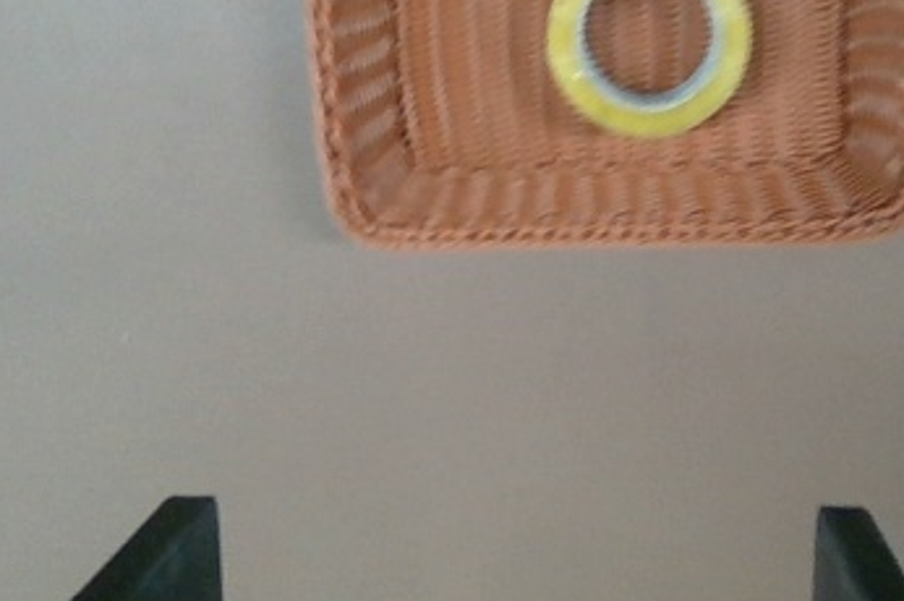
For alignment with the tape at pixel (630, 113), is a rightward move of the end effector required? Yes
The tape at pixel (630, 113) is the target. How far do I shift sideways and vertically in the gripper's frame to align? Move the gripper 0.037 meters right and 0.062 meters up.
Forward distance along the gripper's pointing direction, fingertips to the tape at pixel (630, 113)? Looks like 0.427 meters.
